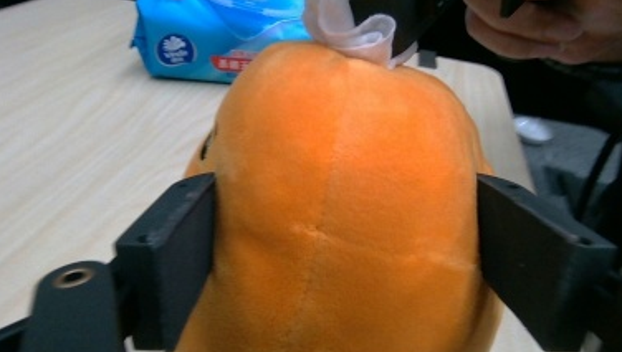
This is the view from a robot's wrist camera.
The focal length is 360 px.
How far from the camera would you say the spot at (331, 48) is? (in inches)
4 in
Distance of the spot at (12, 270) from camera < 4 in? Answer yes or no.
no
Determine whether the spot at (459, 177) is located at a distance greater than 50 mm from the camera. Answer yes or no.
yes
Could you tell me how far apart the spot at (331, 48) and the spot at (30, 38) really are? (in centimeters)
44 cm
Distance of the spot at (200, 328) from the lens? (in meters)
0.09 m
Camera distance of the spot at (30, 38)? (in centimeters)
38 cm
